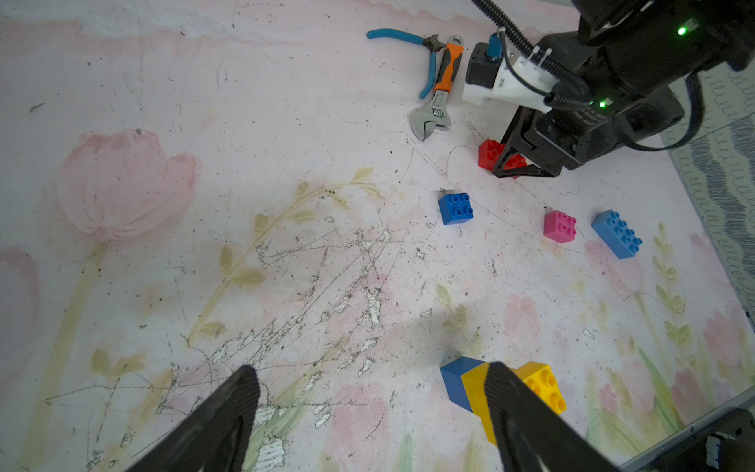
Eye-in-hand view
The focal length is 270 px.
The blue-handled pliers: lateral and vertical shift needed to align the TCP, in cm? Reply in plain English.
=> The sideways and vertical offset from the gripper's axis to the blue-handled pliers is 9.0 centimetres to the right and 14.3 centimetres up.
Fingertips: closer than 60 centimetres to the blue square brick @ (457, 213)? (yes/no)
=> yes
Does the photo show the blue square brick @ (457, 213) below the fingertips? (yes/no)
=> No.
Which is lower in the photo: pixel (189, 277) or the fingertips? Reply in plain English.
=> In the photo, the fingertips appear lower than pixel (189, 277).
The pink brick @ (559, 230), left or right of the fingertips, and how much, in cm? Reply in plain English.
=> Measured sideways from the fingers, the position of the pink brick @ (559, 230) is 25.2 centimetres to the right.
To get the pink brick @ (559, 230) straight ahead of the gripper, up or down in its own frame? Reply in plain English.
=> In gripper coordinates, pointing straight at the pink brick @ (559, 230) requires the gripper to move down.
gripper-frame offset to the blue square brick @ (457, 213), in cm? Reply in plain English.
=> Measured from the fingertips in the gripper's frame, the blue square brick @ (457, 213) lies 10.2 centimetres to the right, 3.9 centimetres down and 22.9 centimetres forward.
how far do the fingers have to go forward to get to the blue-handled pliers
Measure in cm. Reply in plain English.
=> The approach depth from the fingertips to the blue-handled pliers is about 41.6 centimetres.
